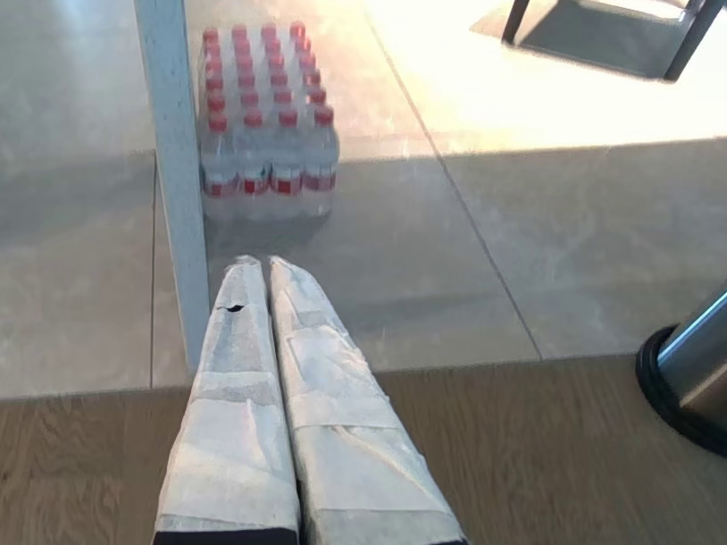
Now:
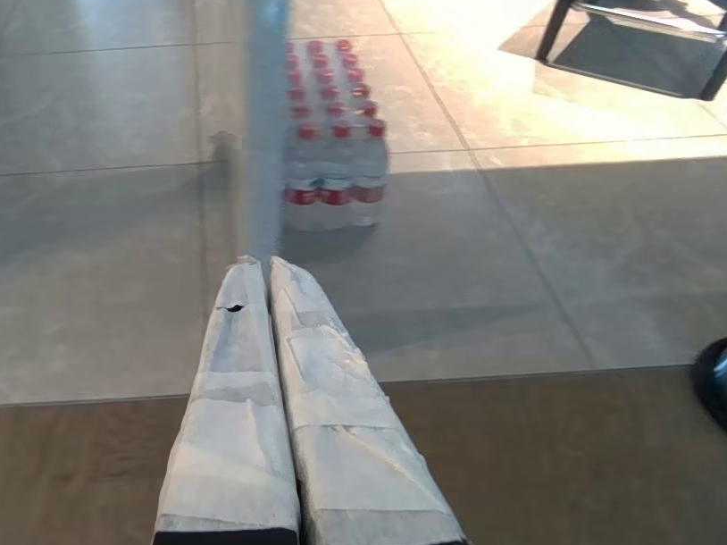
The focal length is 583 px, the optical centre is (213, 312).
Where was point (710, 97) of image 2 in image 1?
[673, 78]
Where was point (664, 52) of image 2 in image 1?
[631, 33]
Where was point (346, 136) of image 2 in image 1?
[293, 124]
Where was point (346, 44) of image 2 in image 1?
[300, 29]
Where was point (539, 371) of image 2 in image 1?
[485, 361]
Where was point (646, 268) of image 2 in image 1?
[598, 255]
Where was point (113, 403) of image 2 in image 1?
[55, 399]
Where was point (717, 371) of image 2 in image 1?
[659, 360]
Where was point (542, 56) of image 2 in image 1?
[509, 37]
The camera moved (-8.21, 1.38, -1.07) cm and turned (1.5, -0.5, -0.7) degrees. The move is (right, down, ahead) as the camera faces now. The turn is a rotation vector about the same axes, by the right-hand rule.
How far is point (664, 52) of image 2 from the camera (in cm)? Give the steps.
Match in image 1: (631, 33)
Lens distortion: small
With the camera's turn undone = (631, 33) rotated by (-1.5, 0.5, 0.7) degrees = (637, 55)
Shift in x = 637 - 664 = -27 px
Pixels from centre = 637 - 213 = 424 px
Depth = (focal length * move right - pixels from centre * move ahead) / shift = (583 * (-8.21) - 424 * (-1.07)) / (-27) = (-4786.43 - (-453.68)) / (-27) = -4332.75 / (-27) = 160.5 cm
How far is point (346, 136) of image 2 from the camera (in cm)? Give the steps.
Match in image 1: (293, 124)
Lens distortion: small
With the camera's turn undone = (293, 124) rotated by (-1.5, 0.5, 0.7) degrees = (300, 142)
Shift in x = 300 - 346 = -46 px
Pixels from centre = 300 - 213 = 87 px
Depth = (focal length * move right - pixels from centre * move ahead) / shift = (583 * (-8.21) - 87 * (-1.07)) / (-46) = (-4786.43 - (-93.09)) / (-46) = -4693.34 / (-46) = 102.0 cm
